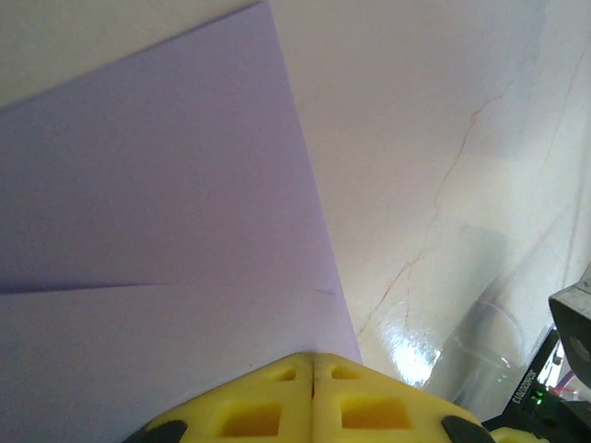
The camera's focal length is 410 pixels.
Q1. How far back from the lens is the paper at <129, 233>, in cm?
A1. 5.4

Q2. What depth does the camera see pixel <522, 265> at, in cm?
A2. 22.9

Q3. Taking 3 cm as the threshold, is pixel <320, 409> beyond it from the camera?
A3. Yep.

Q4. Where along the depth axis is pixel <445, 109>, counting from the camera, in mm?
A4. 107

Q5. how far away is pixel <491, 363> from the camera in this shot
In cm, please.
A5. 24.5

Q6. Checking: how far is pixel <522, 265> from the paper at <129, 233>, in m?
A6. 0.232

